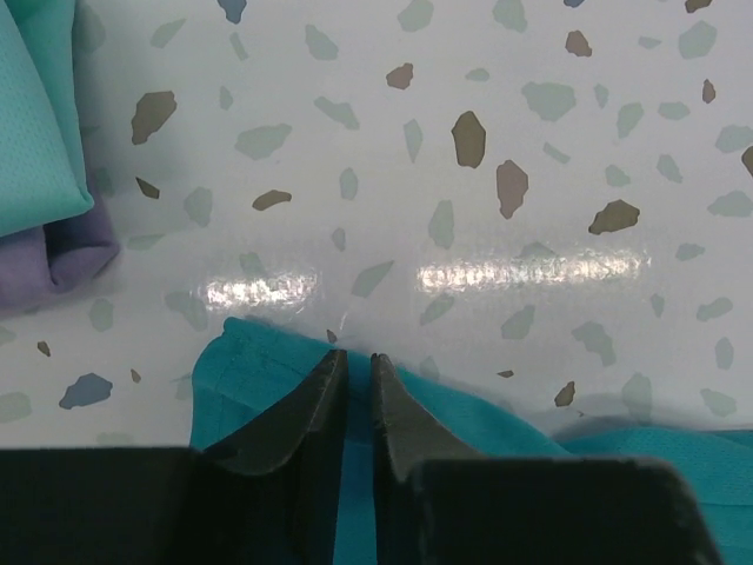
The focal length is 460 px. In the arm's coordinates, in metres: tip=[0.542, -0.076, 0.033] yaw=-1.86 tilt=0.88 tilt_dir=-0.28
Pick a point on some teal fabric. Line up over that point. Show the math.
Teal fabric: at (257, 361)
Where the gripper would land: (360, 357)
Gap right in the image ~ -0.036 m
Gap up in the image ~ -0.001 m
Image right, in the arm's axes = (cos(yaw), sin(yaw)) = (cos(-1.86), sin(-1.86)) = (-0.285, -0.958)
Image up, in the arm's axes = (-sin(yaw), cos(yaw)) = (0.958, -0.285)
Move = gap right * image right + gap up * image up = -0.036 * (-0.285, -0.958) + (-0.001) * (0.958, -0.285) = (0.009, 0.035) m
Target = tip + move = (0.542, -0.076) + (0.009, 0.035) = (0.551, -0.041) m
Distance to move = sqrt(0.009**2 + 0.035**2) = 0.036 m
Lined up already (within 0.02 m)? 0.036 >= 0.02, so no
